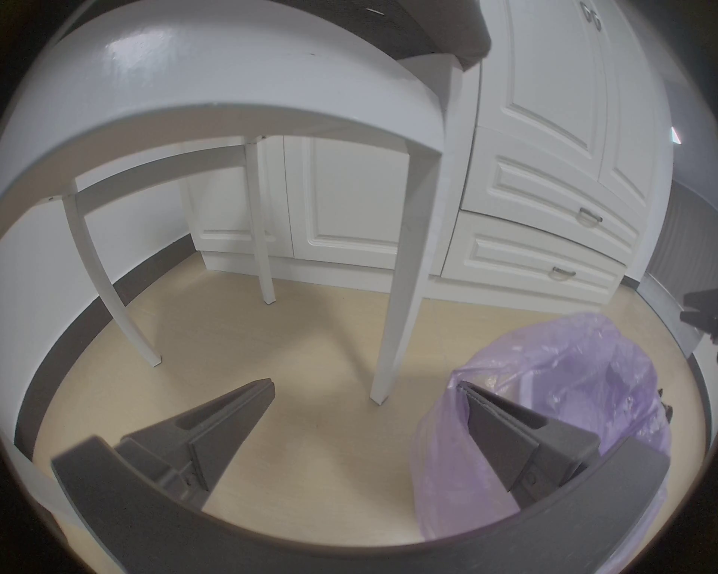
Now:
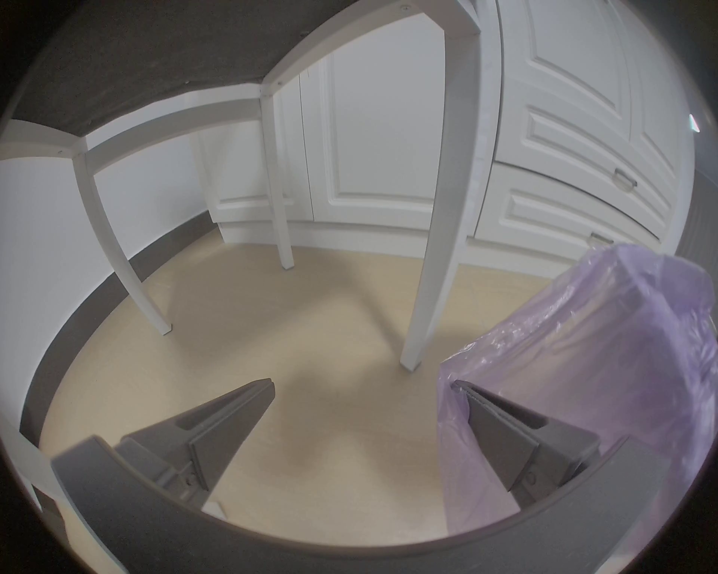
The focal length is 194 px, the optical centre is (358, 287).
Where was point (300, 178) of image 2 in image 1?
[281, 218]
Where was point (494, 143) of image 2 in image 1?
[461, 193]
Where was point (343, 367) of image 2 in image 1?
[321, 400]
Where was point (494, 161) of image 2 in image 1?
[461, 209]
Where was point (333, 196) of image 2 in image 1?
[312, 237]
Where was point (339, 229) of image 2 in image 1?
[317, 266]
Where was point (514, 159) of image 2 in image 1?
[479, 207]
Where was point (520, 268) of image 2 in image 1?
[484, 300]
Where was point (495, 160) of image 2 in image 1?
[461, 209]
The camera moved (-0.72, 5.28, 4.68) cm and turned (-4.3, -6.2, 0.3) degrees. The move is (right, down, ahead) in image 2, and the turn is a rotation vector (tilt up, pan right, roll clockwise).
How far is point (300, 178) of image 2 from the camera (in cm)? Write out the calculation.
In image 1: (281, 218)
Lens distortion: too large to triangulate
Depth ≈ 41.6 cm
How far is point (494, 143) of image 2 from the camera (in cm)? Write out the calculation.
In image 1: (461, 193)
Lens distortion: too large to triangulate
Depth ≈ 27.4 cm
